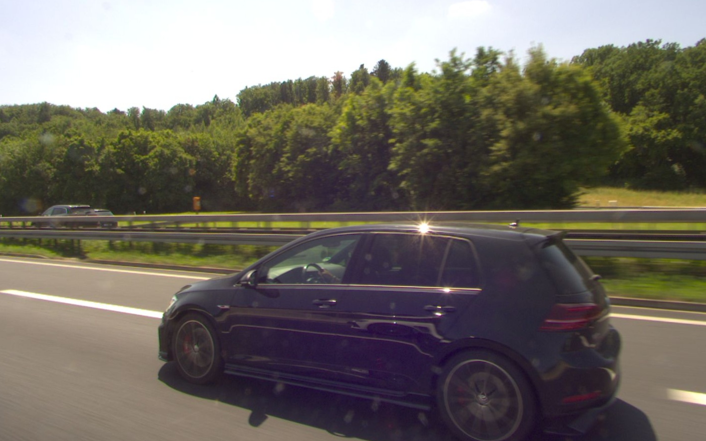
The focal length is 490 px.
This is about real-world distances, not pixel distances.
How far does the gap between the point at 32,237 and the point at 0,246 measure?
129 centimetres

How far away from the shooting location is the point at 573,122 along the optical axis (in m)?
29.3

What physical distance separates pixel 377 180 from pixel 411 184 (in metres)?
4.99

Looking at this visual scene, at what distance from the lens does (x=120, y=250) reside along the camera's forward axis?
17.7 metres

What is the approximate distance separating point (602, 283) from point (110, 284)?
11.0 m

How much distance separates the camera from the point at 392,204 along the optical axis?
43.3 metres

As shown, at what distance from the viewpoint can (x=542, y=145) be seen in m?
29.2

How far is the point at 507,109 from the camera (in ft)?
105

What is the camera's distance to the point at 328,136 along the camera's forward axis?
156 ft

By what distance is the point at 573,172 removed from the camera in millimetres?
30585

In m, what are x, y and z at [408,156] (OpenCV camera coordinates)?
(4.22, -4.63, 36.85)

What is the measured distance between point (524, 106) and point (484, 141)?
162 inches

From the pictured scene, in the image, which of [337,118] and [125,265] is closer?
[125,265]

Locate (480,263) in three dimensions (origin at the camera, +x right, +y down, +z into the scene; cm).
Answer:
(86, 27, 330)

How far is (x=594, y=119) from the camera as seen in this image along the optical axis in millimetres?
32017

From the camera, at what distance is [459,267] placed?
134 inches

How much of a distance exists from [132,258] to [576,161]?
978 inches

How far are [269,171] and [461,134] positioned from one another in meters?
25.5

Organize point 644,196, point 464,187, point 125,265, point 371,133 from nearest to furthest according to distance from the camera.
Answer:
1. point 125,265
2. point 464,187
3. point 371,133
4. point 644,196

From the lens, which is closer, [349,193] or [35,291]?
[35,291]

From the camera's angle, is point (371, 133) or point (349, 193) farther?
point (349, 193)

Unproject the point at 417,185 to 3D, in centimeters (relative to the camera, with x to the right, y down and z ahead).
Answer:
(527, -276, 4002)

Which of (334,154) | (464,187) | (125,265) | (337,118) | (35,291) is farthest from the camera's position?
(337,118)
